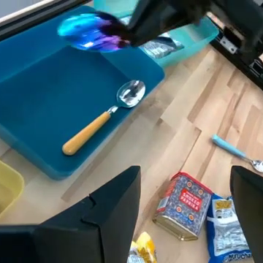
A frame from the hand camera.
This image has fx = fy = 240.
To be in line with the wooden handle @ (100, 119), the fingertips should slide 5 inches left.
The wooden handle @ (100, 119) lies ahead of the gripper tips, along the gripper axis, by 11 inches.
